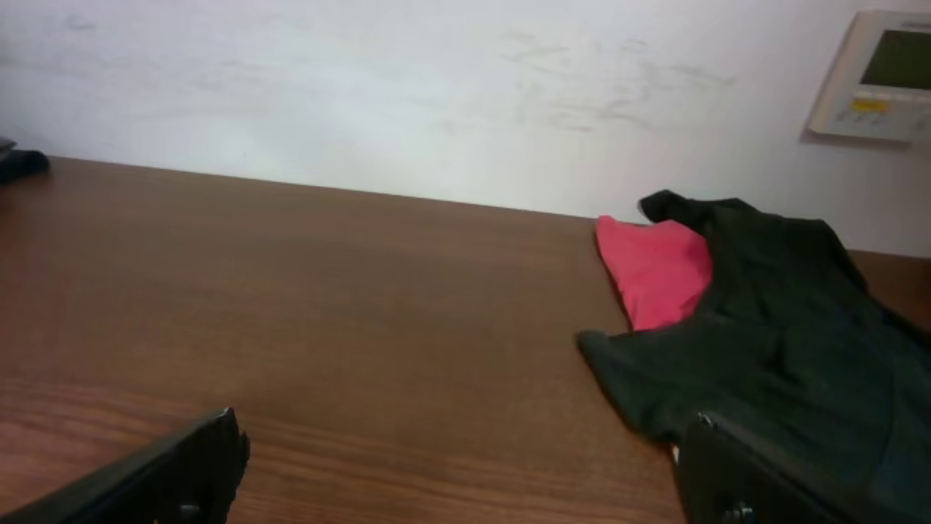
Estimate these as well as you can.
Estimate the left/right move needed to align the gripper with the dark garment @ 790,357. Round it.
Right by 22cm.
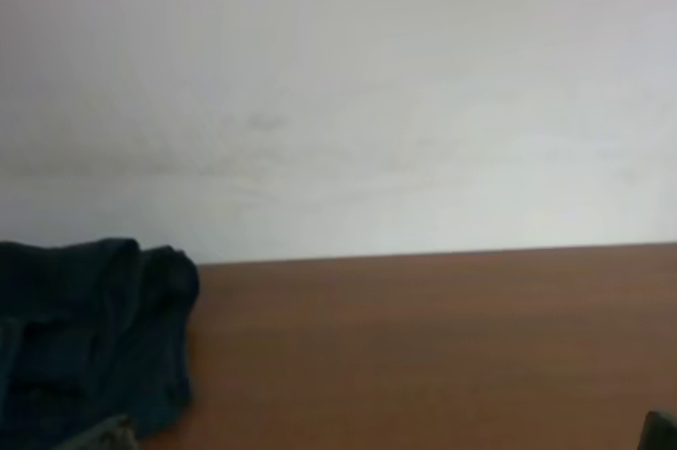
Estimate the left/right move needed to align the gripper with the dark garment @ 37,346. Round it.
Left by 26cm.
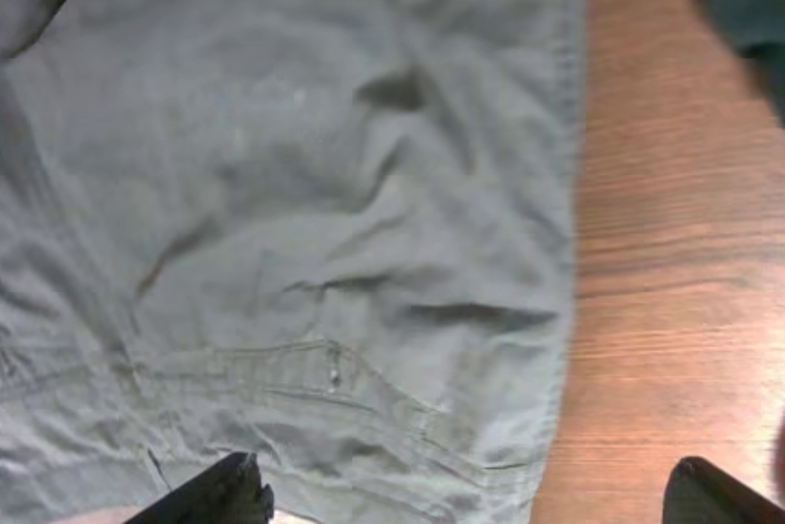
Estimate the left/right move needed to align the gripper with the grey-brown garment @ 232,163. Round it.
Left by 11cm.
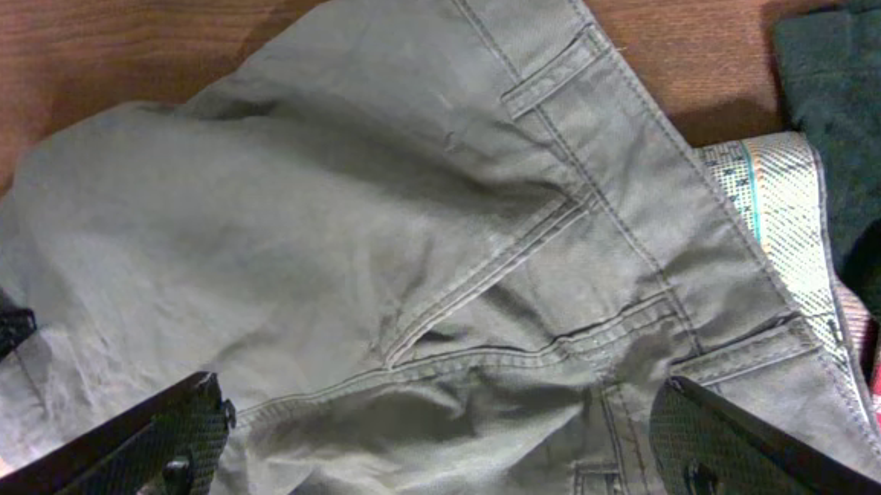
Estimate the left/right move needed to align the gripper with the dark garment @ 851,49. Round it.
Right by 15cm.
